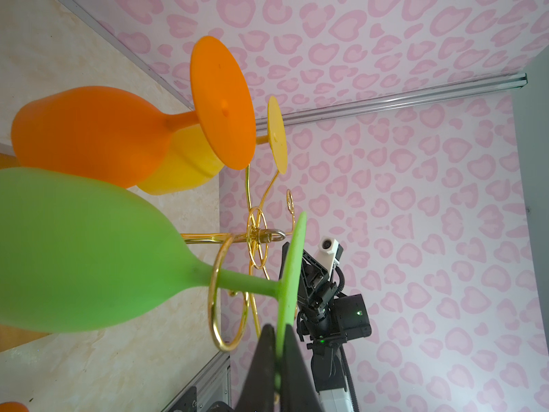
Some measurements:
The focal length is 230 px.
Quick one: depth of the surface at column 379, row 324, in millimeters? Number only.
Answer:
725
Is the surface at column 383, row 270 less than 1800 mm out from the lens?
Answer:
yes
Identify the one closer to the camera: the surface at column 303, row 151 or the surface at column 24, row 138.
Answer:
surface at column 24, row 138
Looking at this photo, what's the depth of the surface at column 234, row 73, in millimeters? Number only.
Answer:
161
